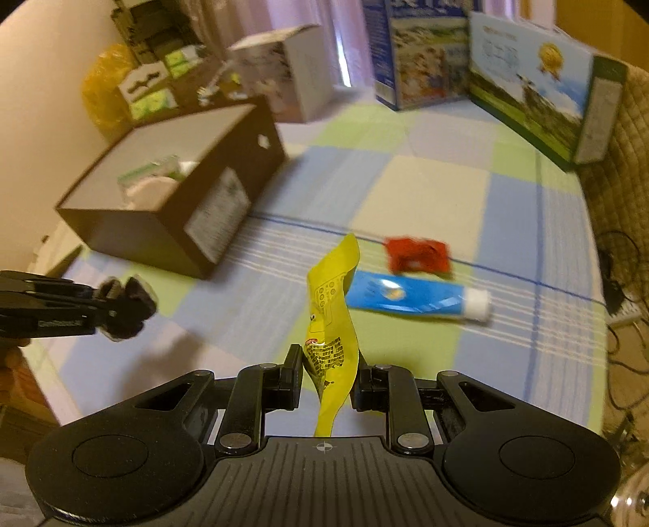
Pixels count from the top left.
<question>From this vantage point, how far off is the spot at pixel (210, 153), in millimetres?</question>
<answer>291</answer>
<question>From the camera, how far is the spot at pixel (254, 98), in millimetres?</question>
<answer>364</answer>
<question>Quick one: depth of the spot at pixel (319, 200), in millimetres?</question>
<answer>375</answer>
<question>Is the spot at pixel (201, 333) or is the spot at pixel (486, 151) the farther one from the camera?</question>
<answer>spot at pixel (486, 151)</answer>
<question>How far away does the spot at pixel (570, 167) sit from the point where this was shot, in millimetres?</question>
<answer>316</answer>
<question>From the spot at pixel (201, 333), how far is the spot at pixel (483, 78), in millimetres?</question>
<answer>601</answer>
